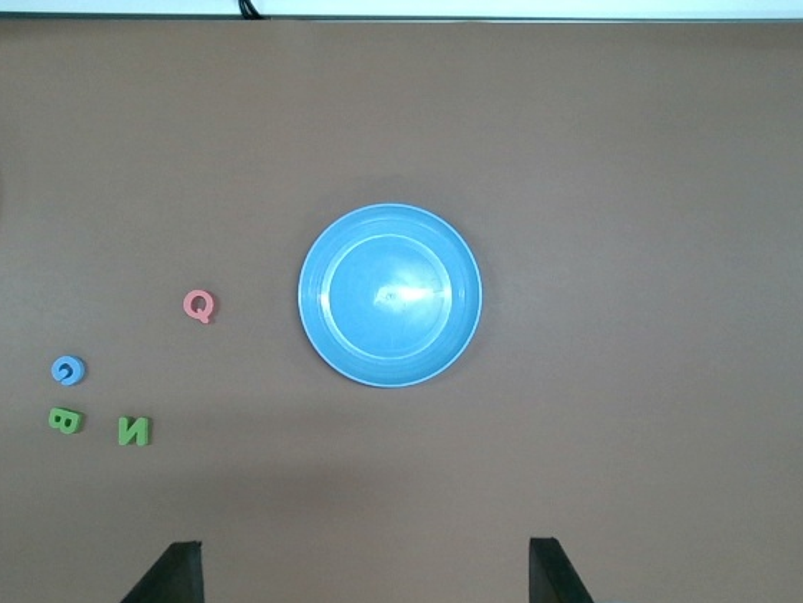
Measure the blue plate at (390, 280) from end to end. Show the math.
Actual span ≈ 19.7 cm
Edge pixels: (298, 295), (481, 295)
Span in pixels = 481 − 298 = 183 px
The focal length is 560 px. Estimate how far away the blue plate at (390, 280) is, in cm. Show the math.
Depth = focal length × actual span / span in pixels = 560 × 19.7 / 183 = 60.3 cm
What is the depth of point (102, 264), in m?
0.616
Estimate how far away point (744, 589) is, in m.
0.632
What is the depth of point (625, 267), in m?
0.627
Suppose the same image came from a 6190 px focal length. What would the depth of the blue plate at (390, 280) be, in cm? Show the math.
Depth = focal length × actual span / span in pixels = 6190 × 19.7 / 183 = 666.4 cm
